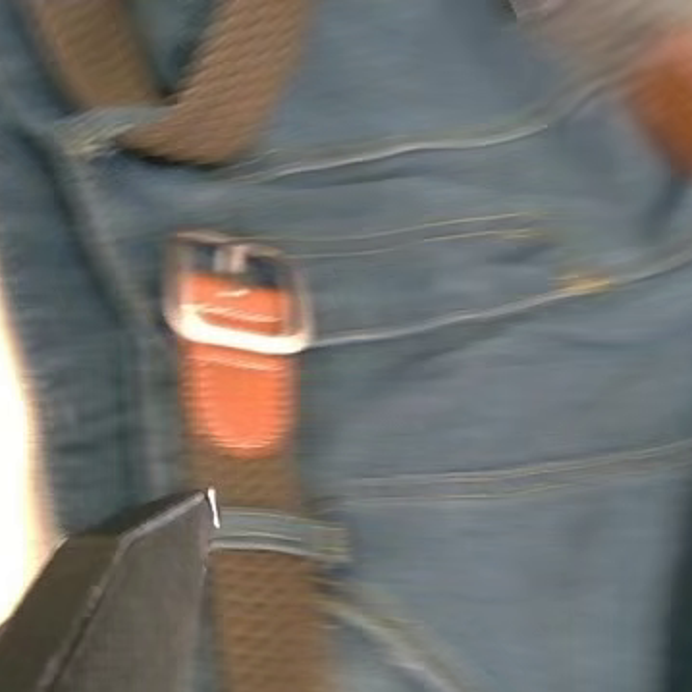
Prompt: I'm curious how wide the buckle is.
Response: Approximately 45 mm.

